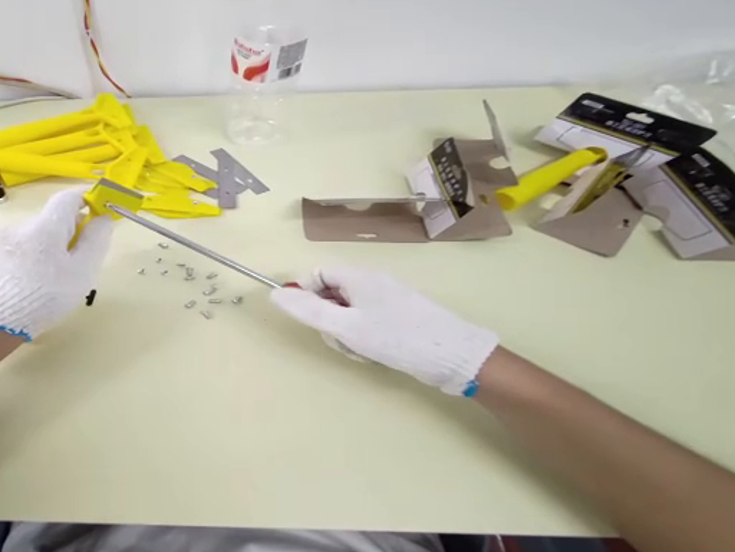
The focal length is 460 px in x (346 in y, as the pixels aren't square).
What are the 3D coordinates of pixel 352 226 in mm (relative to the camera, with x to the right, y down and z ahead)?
(-15, -65, 485)

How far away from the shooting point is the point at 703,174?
1.830 ft

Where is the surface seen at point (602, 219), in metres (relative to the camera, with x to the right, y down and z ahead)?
(0.205, -0.076, 0.581)

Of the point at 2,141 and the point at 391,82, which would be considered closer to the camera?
the point at 2,141

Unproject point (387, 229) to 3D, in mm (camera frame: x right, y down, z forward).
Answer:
(16, -60, 493)

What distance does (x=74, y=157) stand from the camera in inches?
15.83

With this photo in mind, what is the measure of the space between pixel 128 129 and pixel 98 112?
4.9 cm

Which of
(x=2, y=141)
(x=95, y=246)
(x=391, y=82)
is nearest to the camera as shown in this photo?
(x=95, y=246)

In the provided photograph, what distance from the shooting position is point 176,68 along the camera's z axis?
1.746 ft

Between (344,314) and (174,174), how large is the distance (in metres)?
0.28

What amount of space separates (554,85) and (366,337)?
62.2 centimetres

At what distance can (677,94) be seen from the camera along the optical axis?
0.69m

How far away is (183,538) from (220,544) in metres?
0.03

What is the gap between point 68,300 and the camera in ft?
0.87

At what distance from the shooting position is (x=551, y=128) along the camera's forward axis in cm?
62.1

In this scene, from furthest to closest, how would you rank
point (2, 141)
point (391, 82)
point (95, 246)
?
point (391, 82)
point (2, 141)
point (95, 246)

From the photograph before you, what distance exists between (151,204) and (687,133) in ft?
1.66

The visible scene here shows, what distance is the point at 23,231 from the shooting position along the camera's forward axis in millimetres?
239

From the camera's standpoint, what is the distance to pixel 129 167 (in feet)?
1.41

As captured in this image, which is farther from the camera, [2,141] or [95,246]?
[2,141]

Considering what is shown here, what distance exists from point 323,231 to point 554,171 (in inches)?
9.78

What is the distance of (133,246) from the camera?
39.2cm
